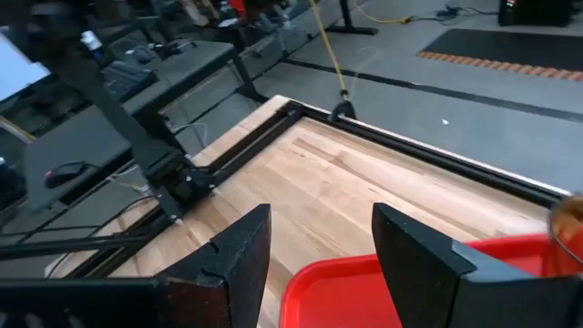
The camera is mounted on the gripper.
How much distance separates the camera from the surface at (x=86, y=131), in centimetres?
approximately 111.1cm
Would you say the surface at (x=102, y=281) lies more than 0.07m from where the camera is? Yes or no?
no
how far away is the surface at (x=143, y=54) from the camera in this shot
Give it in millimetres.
approximately 1225mm
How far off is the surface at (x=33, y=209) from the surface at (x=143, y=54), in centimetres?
approximately 71.8cm
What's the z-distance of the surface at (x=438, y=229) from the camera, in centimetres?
approximately 46.4cm
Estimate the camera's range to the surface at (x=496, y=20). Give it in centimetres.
approximately 253.2cm
